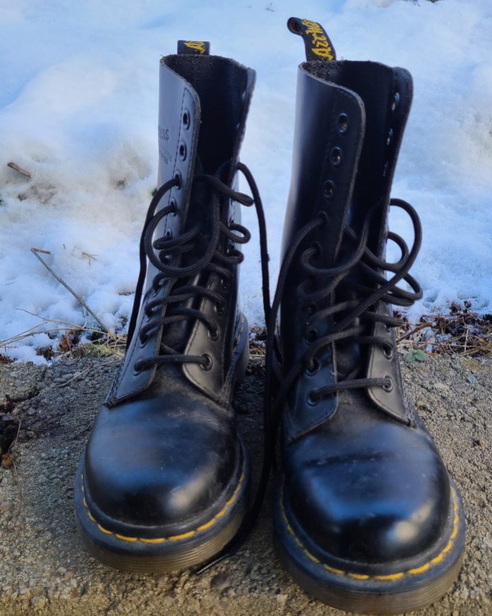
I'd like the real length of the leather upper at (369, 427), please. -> Lengthwise, the leather upper at (369, 427) comes in at around 294 millimetres.
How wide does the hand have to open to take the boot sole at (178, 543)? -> The width across the boot sole at (178, 543) works out to 90 millimetres.
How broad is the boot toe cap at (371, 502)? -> The breadth of the boot toe cap at (371, 502) is about 85 millimetres.
